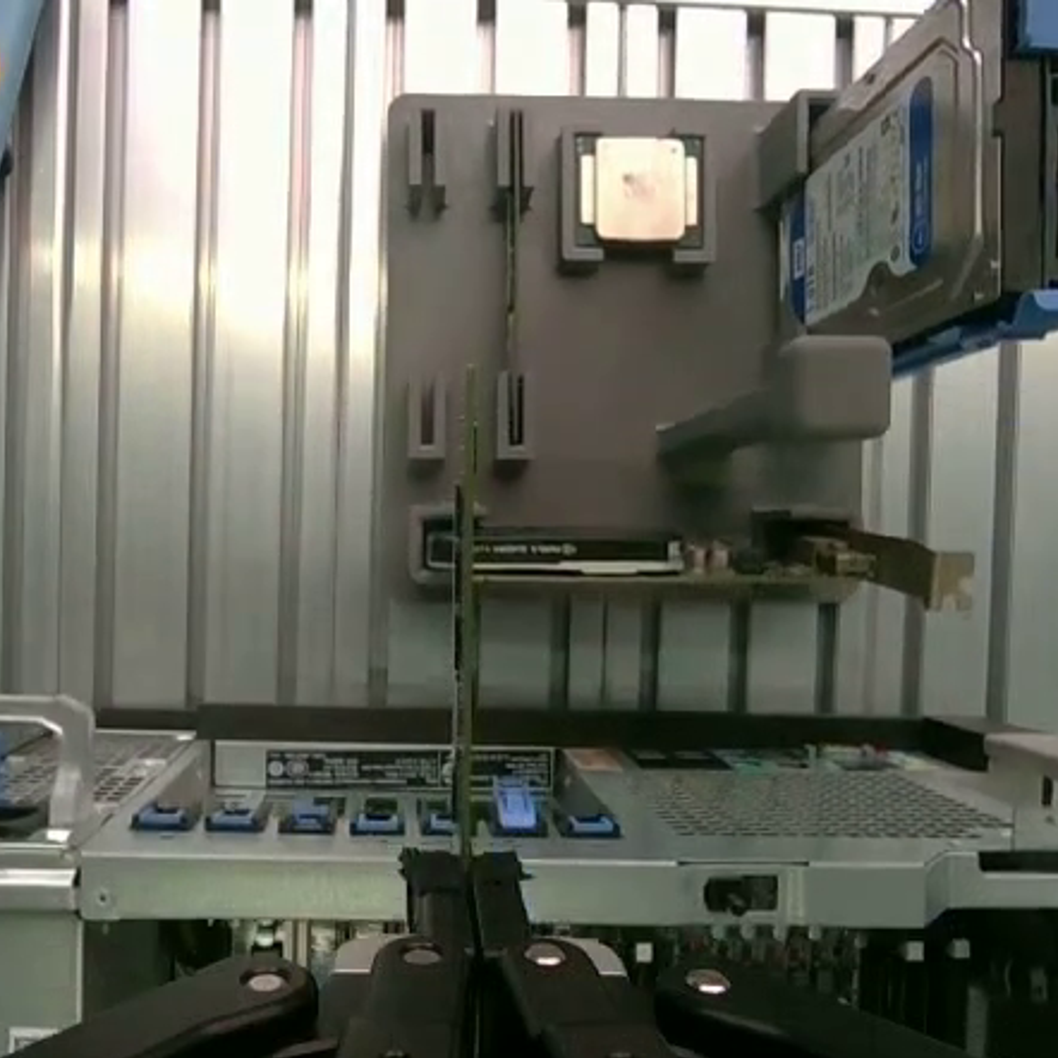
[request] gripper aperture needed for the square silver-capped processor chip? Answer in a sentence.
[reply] It measures about 4.5 cm.
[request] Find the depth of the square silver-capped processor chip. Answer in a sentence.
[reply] That's 39.1 cm.
